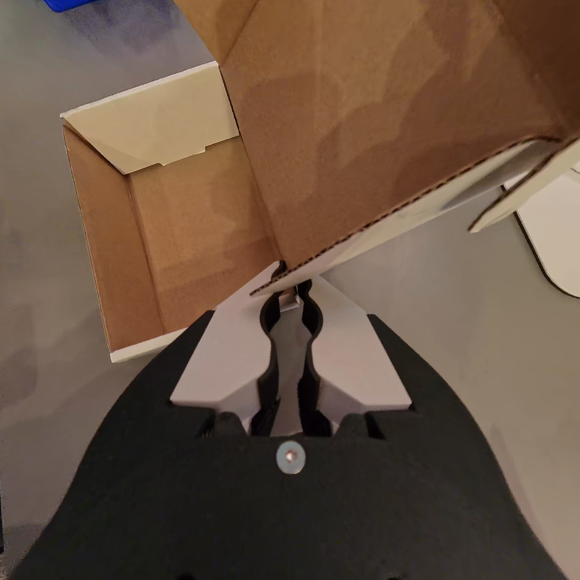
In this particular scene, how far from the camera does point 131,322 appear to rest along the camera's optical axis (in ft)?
0.495

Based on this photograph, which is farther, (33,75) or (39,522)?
(33,75)

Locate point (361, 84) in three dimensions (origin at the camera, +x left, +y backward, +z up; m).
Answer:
(-0.028, -0.094, 0.079)

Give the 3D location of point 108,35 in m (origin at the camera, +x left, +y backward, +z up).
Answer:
(0.166, -0.223, 0.234)

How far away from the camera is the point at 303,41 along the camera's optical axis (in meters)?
0.109

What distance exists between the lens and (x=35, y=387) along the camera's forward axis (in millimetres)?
181

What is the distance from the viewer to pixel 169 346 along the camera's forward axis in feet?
0.262

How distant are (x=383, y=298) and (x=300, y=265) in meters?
0.124

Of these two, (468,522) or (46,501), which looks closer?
(468,522)

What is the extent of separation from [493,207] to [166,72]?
0.912ft

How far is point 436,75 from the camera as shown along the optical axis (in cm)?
7.8

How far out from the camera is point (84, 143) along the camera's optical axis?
0.163 m

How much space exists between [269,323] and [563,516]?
22.8 cm

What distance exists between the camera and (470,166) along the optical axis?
56 mm

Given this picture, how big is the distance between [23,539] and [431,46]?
348 mm

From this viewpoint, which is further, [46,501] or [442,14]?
[46,501]

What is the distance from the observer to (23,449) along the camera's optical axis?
175 millimetres
